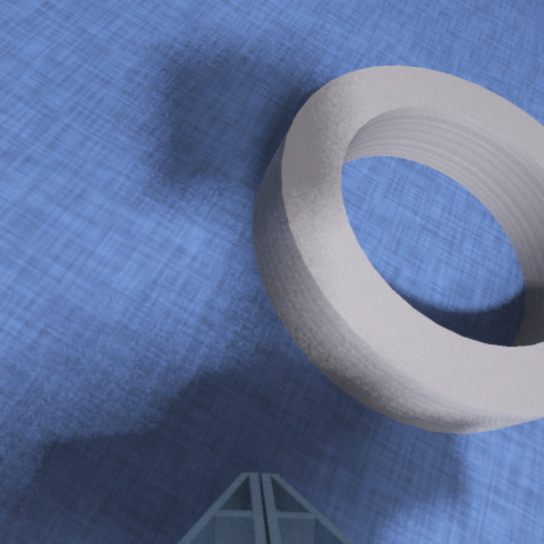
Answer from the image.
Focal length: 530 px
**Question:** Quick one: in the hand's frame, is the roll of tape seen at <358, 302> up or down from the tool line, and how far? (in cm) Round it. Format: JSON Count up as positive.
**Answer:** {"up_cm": 4}

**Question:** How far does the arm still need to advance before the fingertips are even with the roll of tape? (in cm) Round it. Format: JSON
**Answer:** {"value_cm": 1}

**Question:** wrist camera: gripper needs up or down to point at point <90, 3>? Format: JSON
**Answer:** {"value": "up"}

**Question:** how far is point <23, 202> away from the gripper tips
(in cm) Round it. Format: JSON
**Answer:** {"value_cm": 9}

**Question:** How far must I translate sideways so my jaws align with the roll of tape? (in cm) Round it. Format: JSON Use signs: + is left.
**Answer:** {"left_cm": -2}

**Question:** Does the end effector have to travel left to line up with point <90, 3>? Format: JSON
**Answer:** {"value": true}

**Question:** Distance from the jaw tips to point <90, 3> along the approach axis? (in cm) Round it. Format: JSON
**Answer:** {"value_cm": 8}

